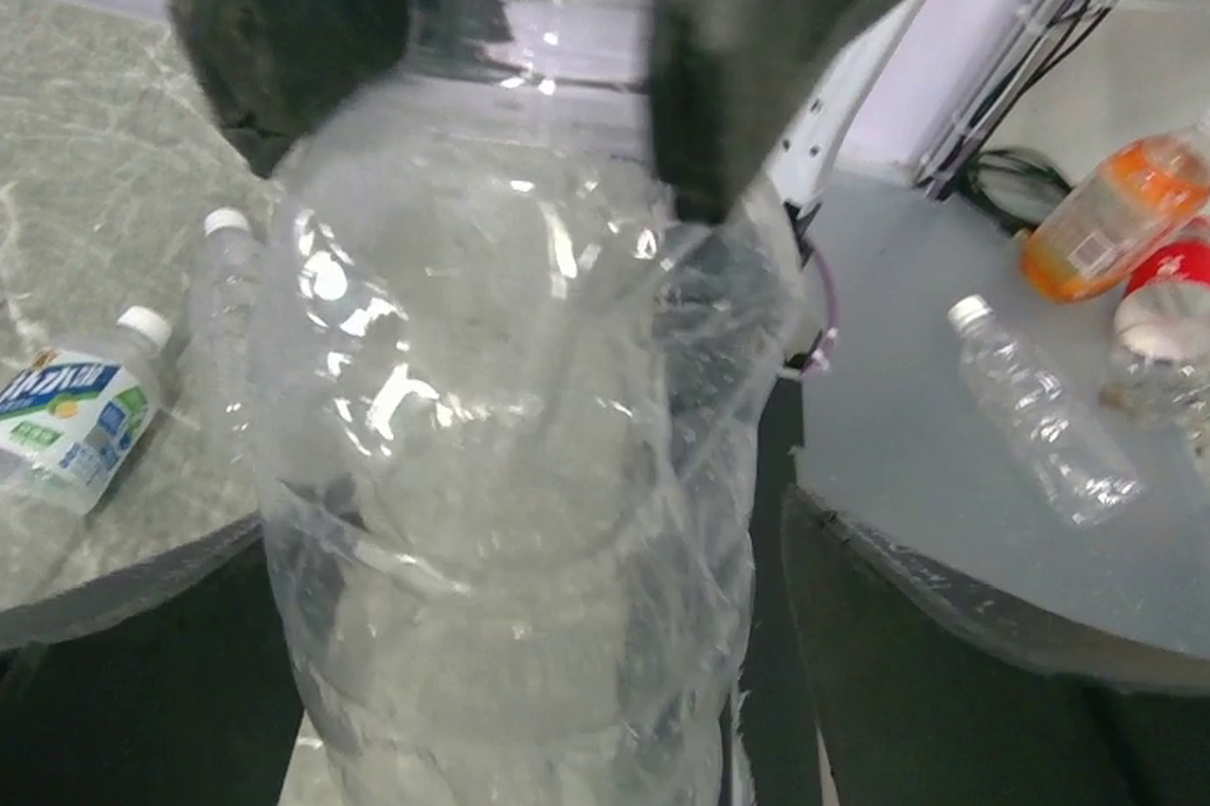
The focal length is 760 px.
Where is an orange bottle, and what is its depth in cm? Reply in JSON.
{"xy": [1126, 204], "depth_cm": 66.6}
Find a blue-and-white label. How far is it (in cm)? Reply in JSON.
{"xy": [55, 424], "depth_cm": 41.3}
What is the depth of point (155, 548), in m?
0.450
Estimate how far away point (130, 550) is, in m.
0.446
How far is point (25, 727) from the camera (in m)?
0.065
